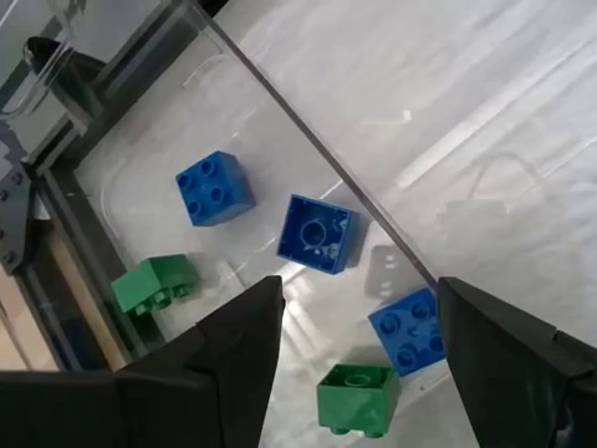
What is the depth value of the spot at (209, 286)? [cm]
25.4

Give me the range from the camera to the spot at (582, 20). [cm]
17.6

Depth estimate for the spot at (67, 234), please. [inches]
10.7

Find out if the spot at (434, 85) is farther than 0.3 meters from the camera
no

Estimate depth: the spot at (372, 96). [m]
0.214

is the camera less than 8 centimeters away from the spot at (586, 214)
no

